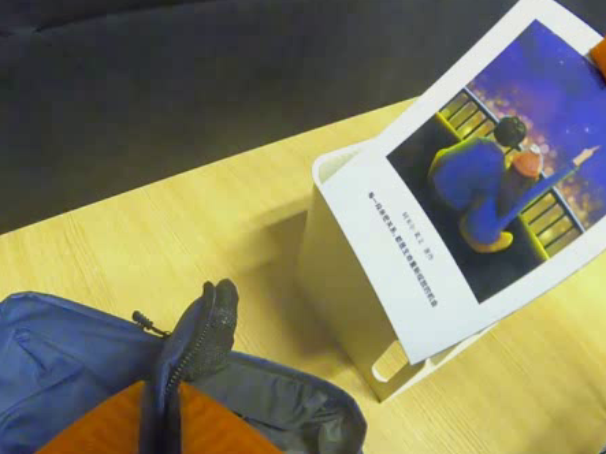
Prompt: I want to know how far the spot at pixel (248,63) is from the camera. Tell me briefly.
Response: The depth is 52.0 cm.

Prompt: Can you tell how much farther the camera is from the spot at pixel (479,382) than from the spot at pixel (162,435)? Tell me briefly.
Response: Something like 38.1 cm.

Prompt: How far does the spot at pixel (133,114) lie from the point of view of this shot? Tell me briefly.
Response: It's roughly 47.3 cm from the lens.

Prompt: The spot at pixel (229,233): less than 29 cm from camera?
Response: Nope.

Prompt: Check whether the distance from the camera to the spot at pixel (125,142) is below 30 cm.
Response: Nope.

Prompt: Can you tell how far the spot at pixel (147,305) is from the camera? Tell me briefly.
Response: Roughly 47.7 cm from the viewpoint.

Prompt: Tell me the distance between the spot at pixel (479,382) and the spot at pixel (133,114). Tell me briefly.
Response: Roughly 56.2 cm in a straight line.

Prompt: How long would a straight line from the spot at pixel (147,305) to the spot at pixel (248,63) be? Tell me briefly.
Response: I get 36.3 cm.

